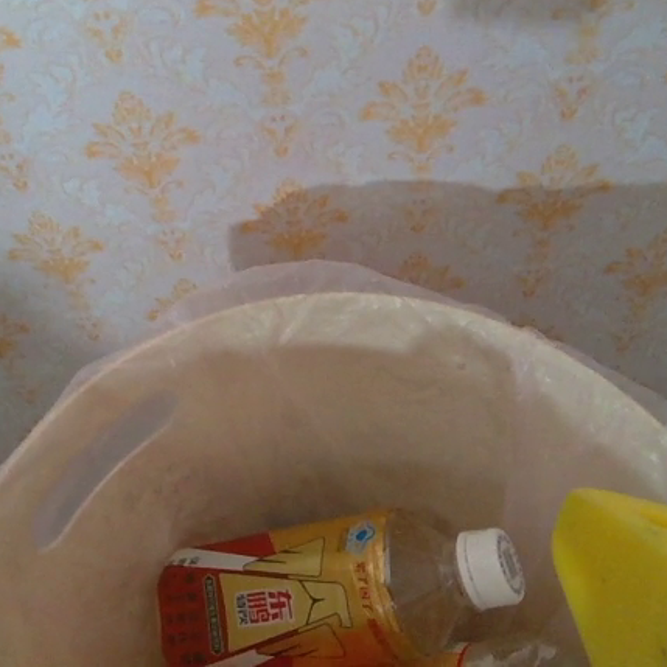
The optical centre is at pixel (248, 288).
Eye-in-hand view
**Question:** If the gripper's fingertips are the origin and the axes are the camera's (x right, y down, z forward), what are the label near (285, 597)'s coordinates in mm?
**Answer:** 17, 108, 187

